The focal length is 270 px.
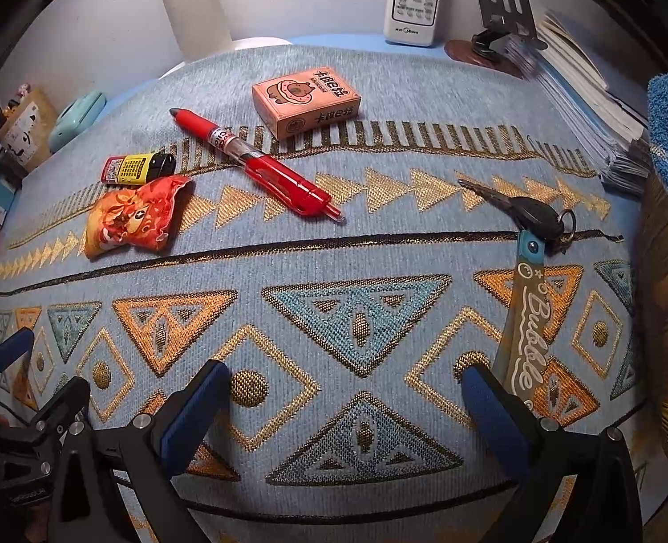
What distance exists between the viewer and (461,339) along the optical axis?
112 mm

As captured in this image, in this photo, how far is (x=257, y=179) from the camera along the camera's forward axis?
0.458ft

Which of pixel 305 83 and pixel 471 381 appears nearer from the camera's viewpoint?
pixel 471 381

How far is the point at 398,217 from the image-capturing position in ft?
0.442

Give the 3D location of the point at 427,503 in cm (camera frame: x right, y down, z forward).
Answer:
(4.1, 10.4, 8.5)

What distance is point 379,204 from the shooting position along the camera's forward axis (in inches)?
5.42

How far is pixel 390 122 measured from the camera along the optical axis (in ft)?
0.530

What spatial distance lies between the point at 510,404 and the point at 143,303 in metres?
0.175

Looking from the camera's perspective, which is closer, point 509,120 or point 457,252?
point 457,252

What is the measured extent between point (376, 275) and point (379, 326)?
0.078ft

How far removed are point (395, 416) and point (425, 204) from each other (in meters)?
0.106

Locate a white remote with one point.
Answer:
(413, 11)

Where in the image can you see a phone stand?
[504,19]

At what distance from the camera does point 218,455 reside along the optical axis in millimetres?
97

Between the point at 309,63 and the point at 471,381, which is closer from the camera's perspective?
the point at 471,381

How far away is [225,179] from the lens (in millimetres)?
147

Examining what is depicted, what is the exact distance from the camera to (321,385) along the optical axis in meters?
0.108

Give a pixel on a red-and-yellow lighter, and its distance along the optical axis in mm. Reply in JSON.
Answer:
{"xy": [139, 166], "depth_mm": 141}

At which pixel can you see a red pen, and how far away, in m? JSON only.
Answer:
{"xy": [256, 162], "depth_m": 0.137}

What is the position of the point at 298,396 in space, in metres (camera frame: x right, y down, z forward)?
(-0.015, 0.052, 0.106)

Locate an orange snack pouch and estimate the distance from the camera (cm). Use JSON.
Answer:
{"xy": [132, 219], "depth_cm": 13.0}

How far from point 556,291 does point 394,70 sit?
21.6cm

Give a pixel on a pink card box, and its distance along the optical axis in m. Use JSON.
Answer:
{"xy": [305, 100], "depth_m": 0.147}
